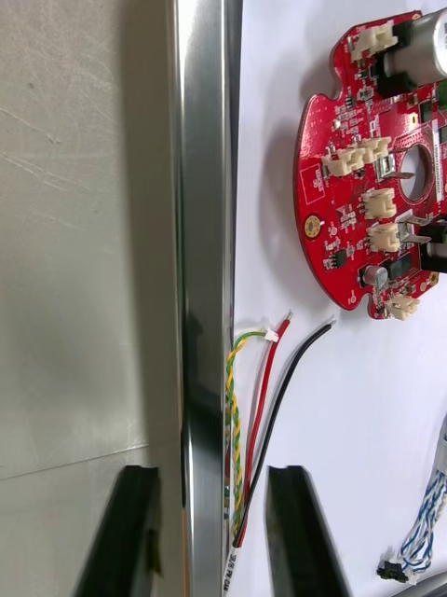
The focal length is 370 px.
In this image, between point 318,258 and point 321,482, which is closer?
point 318,258

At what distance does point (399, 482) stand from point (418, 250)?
0.437ft

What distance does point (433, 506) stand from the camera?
215 millimetres

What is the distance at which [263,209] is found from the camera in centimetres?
11.8

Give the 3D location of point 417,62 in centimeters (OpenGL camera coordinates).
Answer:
(5.4, 6.3, -9.8)

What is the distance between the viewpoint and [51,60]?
0.087m

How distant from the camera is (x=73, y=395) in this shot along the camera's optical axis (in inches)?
4.42

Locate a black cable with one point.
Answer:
[280,392]

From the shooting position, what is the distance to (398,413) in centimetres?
17.6

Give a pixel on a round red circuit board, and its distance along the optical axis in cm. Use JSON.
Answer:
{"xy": [372, 178], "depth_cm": 11.3}

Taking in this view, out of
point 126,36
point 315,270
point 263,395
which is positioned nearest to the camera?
point 126,36

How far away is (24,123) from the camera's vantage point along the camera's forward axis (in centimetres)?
8.8

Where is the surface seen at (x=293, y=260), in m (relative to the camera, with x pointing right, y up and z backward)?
(0.027, 0.013, -0.128)

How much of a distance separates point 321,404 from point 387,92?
115 mm

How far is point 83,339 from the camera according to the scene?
0.108m

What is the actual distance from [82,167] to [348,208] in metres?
0.077

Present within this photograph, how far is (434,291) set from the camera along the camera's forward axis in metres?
0.161

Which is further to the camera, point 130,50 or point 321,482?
point 321,482

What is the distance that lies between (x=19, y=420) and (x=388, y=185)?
13.5cm
